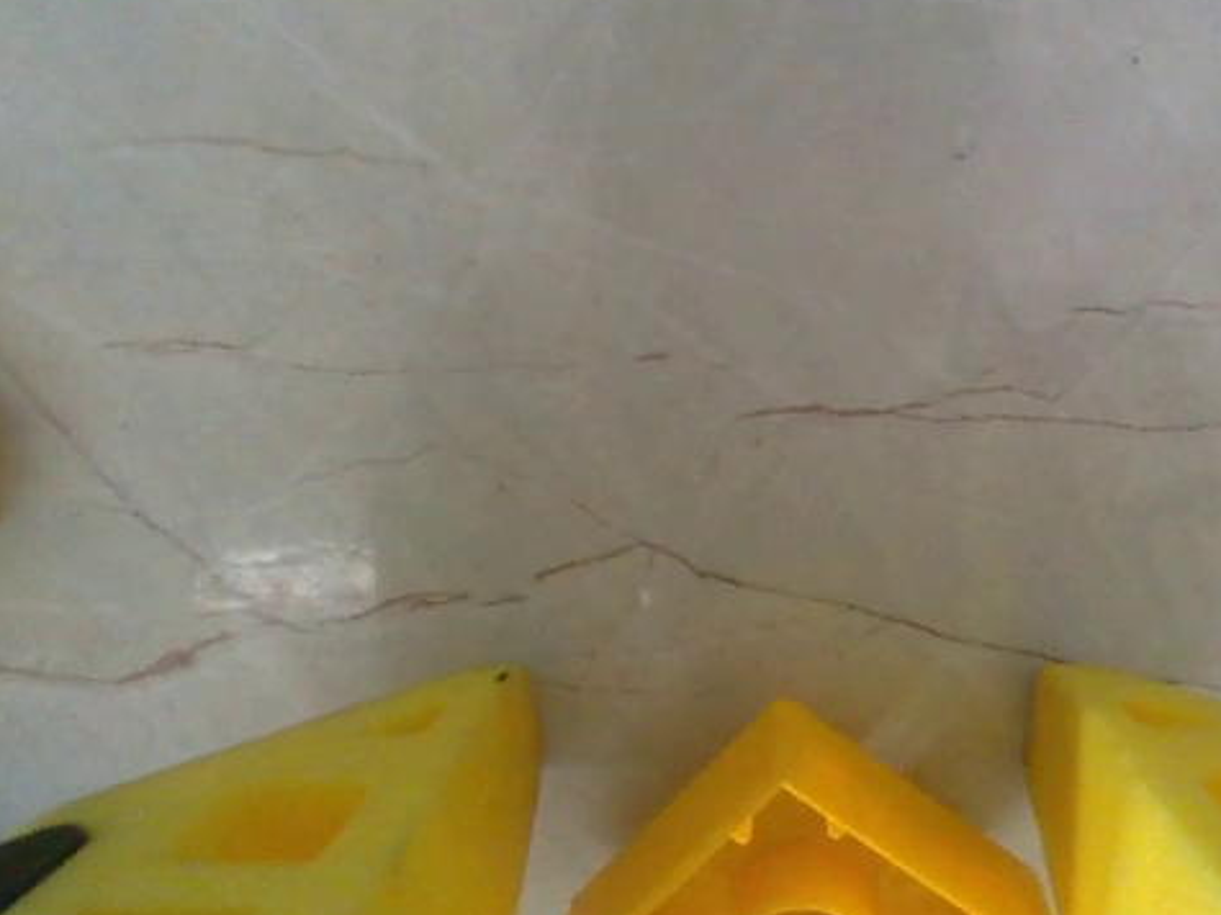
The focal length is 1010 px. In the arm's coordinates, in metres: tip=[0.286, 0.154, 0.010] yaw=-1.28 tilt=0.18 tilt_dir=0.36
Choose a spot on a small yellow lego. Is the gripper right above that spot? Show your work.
Small yellow lego: pixel (795, 844)
Where the gripper would land: (780, 715)
Gap right in the picture ≈ 0.001 m
Gap up in the picture ≈ -0.008 m
Picture right, in the arm's axes = (cos(yaw), sin(yaw)) = (cos(-1.28), sin(-1.28)) = (0.287, -0.958)
Picture up, in the arm's axes = (-sin(yaw), cos(yaw)) = (0.958, 0.287)
Move = gap right × picture right + gap up × picture up = 0.001 × (0.287, -0.958) + (-0.008) × (0.958, 0.287) = (-0.007, -0.003) m
New position = tip + move = (0.286, 0.154) + (-0.007, -0.003) = (0.279, 0.151) m
Length of the move = √((-0.007)² + (-0.003)²) = 0.008 m
Lined up (within 0.02 m)? 0.008 < 0.02, so yes
